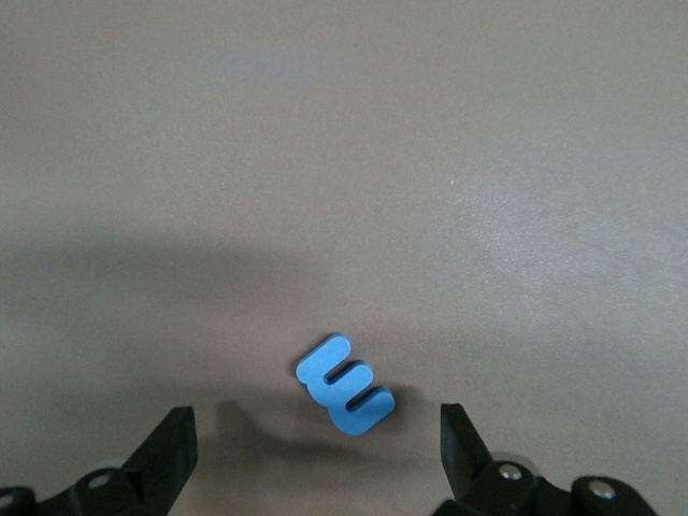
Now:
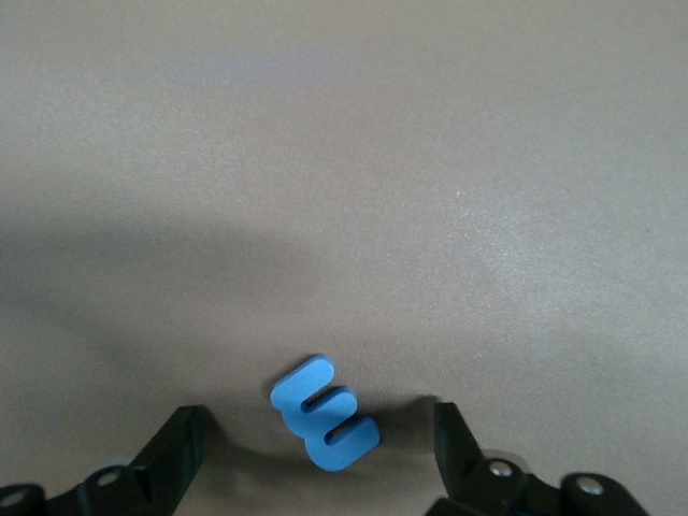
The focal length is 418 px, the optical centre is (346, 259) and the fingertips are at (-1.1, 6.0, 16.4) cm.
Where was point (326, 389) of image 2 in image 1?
[344, 364]
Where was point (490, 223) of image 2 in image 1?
[483, 207]
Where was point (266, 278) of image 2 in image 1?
[285, 269]
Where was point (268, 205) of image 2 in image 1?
[283, 204]
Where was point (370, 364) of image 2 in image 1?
[382, 339]
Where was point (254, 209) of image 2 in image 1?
[271, 207]
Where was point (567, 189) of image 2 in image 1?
[551, 173]
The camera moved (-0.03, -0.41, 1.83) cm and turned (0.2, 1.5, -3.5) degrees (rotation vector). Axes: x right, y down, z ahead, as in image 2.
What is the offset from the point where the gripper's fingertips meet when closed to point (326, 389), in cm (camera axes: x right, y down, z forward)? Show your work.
Match in image 1: (344, 364)
Lens distortion: small
With the camera's turn undone = (344, 364) rotated by (-0.2, -1.5, 3.5) degrees = (327, 365)
Disparity in y = 365 - 389 = -24 px
Pixels from centre = 365 - 259 = 106 px
Depth = (focal length · move down - pixels from centre · move ahead) / disparity = (418 · (-0.41) - 106 · 1.83) / (-24) = (-171.38 - 193.98) / (-24) = -365.36 / (-24) = 15.2 cm
Right of the camera = (x - centre x) · depth / focal length = (326 - 346) · 15.2 / 418 = -0.7 cm
Down from the camera = (y - centre y) · depth / focal length = (389 - 259) · 15.2 / 418 = 4.7 cm
Offset = (right, down, depth) - fingertips = (-0.7, 4.7, 15.2) - (-1.1, 6.0, 16.4) = (0.4, -1.3, -1.2) cm
Between the fingers? maybe
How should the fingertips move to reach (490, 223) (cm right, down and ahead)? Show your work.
Match in image 1: (483, 207)
Lens distortion: small
With the camera's turn undone = (483, 207) rotated by (-0.2, -1.5, 3.5) degrees = (474, 217)
Disparity in x = 474 - 490 = -16 px
Pixels from centre = 474 - 346 = 128 px
Depth = (focal length · move right - pixels from centre · move ahead) / disparity = (418 · (-0.03) - 128 · 1.83) / (-16) = (-12.54 - 234.24) / (-16) = -246.78 / (-16) = 15.4 cm
Right of the camera = (x - centre x) · depth / focal length = (490 - 346) · 15.4 / 418 = 5.3 cm
Down from the camera = (y - centre y) · depth / focal length = (223 - 259) · 15.4 / 418 = -1.3 cm
Offset = (right, down, depth) - fingertips = (5.3, -1.3, 15.4) - (-1.1, 6.0, 16.4) = (6.4, -7.3, -1.0) cm
Between the fingers? no
